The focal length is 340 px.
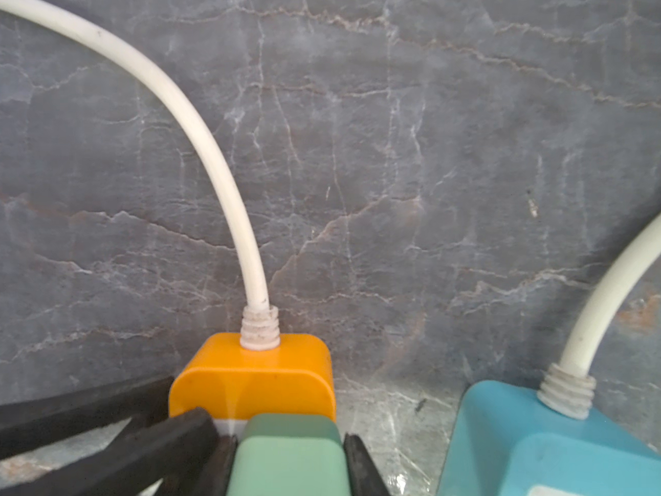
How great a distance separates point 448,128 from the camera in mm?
125

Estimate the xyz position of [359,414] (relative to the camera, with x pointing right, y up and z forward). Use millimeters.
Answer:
(10, -58, 129)

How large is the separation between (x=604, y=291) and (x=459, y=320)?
0.142ft

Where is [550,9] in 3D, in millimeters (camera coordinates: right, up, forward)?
(70, 72, 124)

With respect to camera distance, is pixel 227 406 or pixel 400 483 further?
pixel 400 483

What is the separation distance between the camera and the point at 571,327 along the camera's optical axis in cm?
13.1

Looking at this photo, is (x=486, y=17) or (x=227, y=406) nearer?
(x=227, y=406)

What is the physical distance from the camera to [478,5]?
0.404 feet

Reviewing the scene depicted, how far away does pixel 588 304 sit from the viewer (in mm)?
123

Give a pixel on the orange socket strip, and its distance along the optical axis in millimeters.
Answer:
(252, 375), 95 millimeters

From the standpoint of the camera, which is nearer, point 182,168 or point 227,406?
point 227,406

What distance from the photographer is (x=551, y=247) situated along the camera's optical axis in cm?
12.9

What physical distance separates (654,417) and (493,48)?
131 mm

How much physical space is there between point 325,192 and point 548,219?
7.6cm

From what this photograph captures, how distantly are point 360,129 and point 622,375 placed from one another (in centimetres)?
12.1

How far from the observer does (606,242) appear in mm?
129

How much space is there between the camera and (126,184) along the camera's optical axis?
121 mm

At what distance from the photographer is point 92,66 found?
0.387ft

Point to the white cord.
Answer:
(193, 124)
